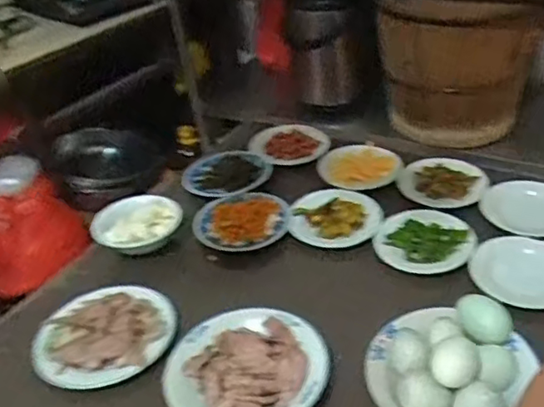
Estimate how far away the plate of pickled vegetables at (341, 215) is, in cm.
82.8
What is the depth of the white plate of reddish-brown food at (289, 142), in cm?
98.2
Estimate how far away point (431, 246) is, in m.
0.774
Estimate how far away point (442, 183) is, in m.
0.870
